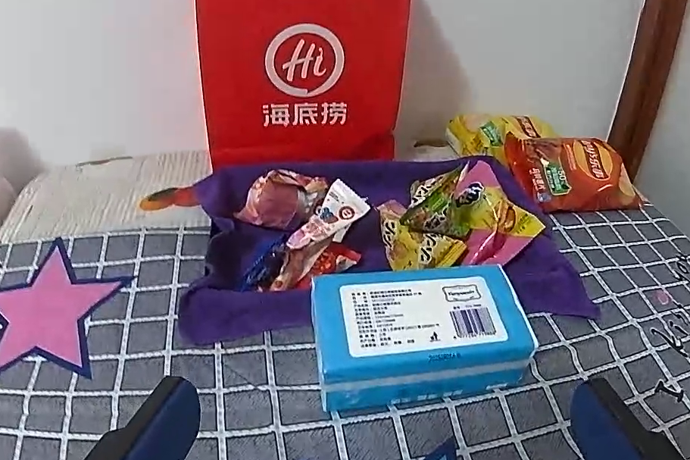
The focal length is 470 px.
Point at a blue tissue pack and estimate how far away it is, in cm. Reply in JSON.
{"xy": [399, 338], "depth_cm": 31.5}
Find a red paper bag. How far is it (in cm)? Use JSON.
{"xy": [302, 33], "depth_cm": 44.2}
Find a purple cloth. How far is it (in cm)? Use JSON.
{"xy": [213, 314], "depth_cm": 35.8}
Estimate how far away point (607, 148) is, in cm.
58.1
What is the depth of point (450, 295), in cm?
34.8
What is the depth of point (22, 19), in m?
0.414
